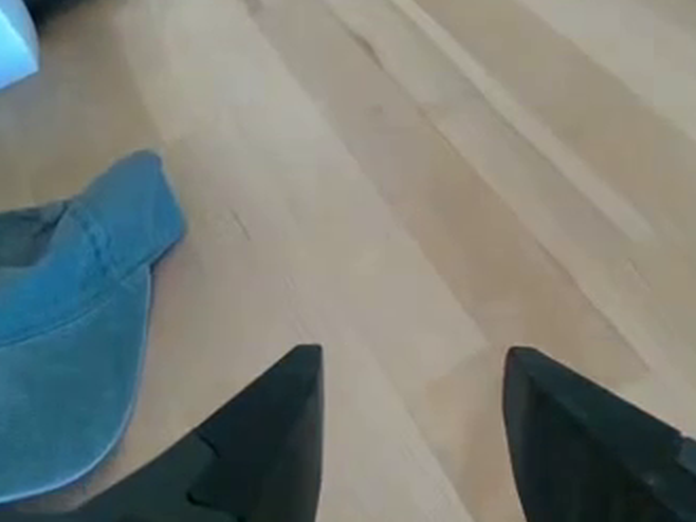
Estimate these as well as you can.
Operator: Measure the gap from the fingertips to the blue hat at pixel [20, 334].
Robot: My estimate: 290 millimeters.
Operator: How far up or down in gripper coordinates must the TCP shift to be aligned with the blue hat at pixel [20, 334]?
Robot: Go 87 millimeters down.
